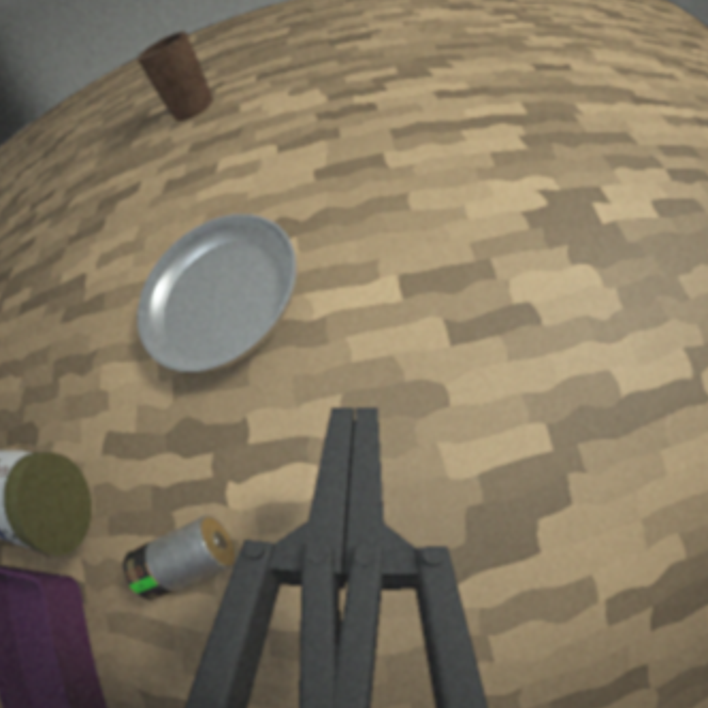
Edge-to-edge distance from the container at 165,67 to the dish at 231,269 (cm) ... 18.7 centimeters
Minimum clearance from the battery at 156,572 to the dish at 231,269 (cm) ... 6.9 centimeters
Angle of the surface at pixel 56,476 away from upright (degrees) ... 0 degrees
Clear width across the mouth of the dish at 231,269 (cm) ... 9.7 centimeters
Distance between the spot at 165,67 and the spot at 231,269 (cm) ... 23.0 centimeters
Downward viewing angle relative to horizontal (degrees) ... 65 degrees
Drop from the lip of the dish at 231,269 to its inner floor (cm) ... 1.3 centimeters
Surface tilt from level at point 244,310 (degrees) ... 0 degrees
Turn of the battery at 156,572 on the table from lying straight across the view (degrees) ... 28 degrees
